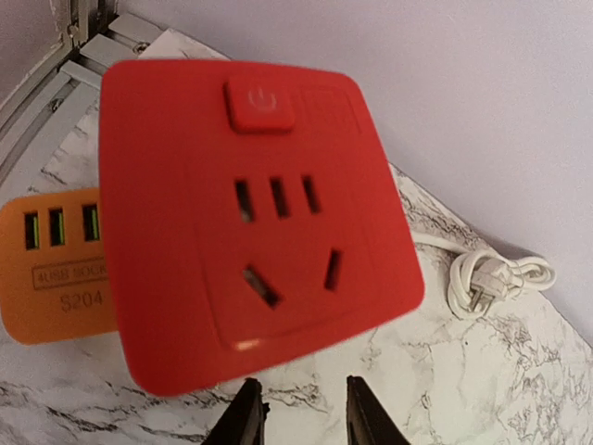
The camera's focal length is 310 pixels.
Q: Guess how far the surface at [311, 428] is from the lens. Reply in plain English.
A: The camera is 13.6 cm from the surface at [311, 428].
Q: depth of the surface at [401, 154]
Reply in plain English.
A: It's roughly 21.9 cm from the lens.
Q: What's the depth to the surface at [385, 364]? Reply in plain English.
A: Estimated at 16.7 cm.
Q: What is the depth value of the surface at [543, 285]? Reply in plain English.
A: Estimated at 24.2 cm.
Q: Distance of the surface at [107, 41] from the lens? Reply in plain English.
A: Around 15.0 cm.
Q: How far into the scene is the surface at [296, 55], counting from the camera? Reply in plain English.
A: It's 17.3 cm away.
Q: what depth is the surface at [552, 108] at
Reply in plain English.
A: Its depth is about 14.3 cm.
